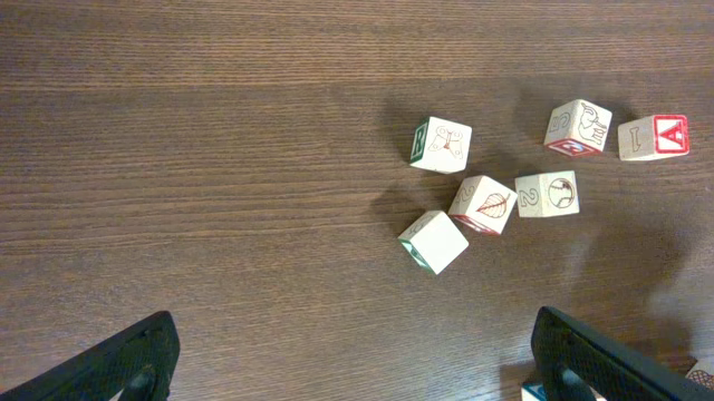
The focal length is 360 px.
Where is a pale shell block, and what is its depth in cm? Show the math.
Location: (484, 201)
Edges: (457, 192), (509, 216)
Size in pixels = √((509 − 457)² + (216 − 192)²) = 57 px
Actual size ≈ 3.9 cm
Distance from the camera = focal length × actual size / size in pixels = 360 × 3.9 / 57 = 24.6 cm
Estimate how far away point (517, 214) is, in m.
0.28
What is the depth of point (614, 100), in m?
0.30
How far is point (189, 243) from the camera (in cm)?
24.1
